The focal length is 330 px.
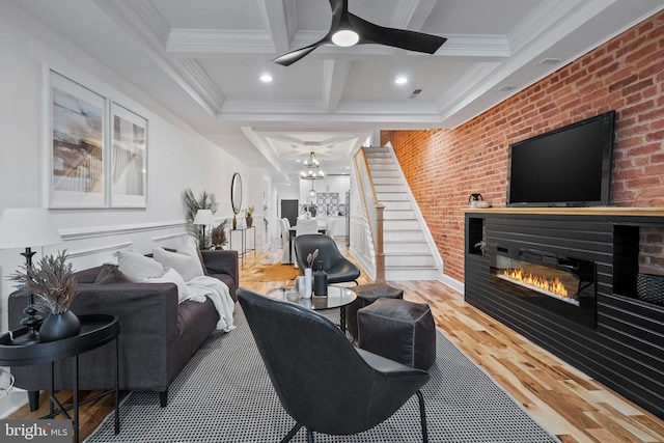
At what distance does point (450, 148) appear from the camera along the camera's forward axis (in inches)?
205

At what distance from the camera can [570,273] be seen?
2.63 m

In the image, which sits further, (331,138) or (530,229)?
(331,138)

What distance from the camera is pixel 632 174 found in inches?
91.8

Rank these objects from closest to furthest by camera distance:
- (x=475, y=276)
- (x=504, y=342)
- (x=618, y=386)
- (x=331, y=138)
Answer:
(x=618, y=386) → (x=504, y=342) → (x=475, y=276) → (x=331, y=138)

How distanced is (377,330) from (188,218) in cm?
343

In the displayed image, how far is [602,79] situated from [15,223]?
3888 mm

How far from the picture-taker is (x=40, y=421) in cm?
173

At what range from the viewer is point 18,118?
2.00 m

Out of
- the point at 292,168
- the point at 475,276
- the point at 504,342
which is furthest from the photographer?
the point at 292,168

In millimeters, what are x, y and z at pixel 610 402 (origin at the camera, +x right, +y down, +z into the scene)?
(1729, 1121, 2057)

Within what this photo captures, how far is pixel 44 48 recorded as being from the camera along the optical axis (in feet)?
7.18

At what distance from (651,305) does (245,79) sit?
391cm

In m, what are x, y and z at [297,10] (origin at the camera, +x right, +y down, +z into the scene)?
(-0.26, -1.57, 2.47)

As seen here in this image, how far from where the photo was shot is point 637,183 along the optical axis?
2291 mm

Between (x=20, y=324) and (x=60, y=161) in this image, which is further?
(x=60, y=161)

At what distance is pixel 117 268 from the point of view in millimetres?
2361

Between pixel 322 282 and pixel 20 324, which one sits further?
pixel 322 282

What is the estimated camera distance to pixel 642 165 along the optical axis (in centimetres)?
226

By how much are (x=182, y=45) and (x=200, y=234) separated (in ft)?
9.03

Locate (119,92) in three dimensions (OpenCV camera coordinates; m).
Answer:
(-1.93, -1.17, 3.02)

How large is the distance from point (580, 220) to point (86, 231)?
3.78 m

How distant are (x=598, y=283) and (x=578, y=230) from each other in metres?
0.41
